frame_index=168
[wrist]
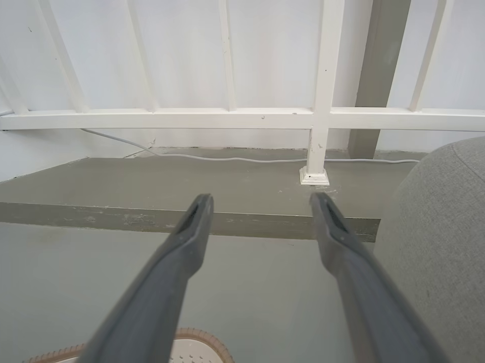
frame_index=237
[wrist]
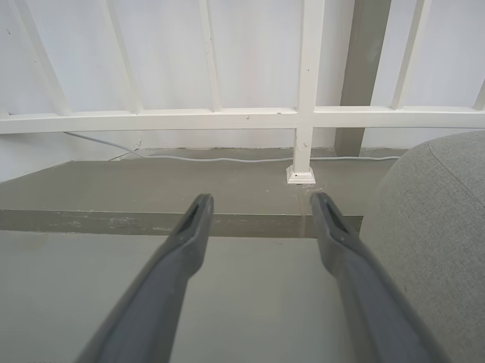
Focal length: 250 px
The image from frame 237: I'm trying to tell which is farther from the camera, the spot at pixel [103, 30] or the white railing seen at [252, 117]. the spot at pixel [103, 30]
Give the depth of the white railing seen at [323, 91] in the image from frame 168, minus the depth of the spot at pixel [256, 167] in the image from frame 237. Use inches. -8.2 inches
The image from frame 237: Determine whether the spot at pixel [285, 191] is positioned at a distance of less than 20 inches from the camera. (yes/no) no
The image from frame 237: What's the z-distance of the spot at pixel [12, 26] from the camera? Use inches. 24.3 inches
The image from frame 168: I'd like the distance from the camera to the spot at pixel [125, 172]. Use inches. 29.9 inches
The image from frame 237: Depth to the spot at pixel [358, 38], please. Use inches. 24.6 inches
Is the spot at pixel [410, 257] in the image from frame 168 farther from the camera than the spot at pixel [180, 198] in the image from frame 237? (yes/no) no
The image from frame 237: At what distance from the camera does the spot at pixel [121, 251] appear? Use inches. 23.2 inches
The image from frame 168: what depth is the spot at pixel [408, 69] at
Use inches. 25.6 inches
